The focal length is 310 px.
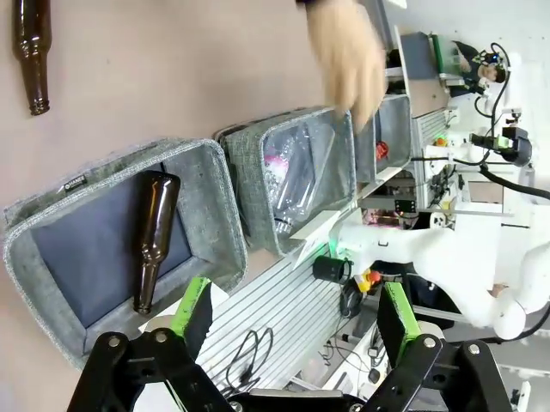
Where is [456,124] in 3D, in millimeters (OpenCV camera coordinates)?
(1609, -760, 2372)

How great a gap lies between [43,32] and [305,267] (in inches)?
35.18

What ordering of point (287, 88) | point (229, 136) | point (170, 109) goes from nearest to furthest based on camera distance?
point (170, 109) < point (229, 136) < point (287, 88)

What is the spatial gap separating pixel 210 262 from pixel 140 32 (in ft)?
1.243

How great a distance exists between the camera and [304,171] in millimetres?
680

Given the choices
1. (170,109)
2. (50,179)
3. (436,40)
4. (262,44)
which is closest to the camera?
(50,179)

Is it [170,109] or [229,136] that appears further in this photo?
[229,136]

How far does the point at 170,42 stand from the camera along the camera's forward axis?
0.420 metres

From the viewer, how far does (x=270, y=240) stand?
50.8 centimetres

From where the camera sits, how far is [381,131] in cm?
94.6

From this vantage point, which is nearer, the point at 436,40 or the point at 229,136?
the point at 229,136

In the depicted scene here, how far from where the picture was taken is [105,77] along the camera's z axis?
356 mm

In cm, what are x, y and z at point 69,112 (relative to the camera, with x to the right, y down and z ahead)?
(-26.6, -12.6, 32.8)

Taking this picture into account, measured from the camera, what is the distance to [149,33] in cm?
39.1

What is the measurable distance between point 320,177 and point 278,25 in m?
0.355

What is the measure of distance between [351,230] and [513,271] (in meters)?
2.875

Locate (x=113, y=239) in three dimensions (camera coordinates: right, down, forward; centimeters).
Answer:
(-22.3, 3.9, 38.9)

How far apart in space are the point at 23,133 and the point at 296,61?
0.551 meters

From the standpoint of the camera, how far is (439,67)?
164.3 centimetres

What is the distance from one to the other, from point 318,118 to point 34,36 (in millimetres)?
561

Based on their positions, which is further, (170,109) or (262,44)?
(262,44)

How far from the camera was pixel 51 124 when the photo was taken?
31.1 centimetres

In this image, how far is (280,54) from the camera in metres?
0.599
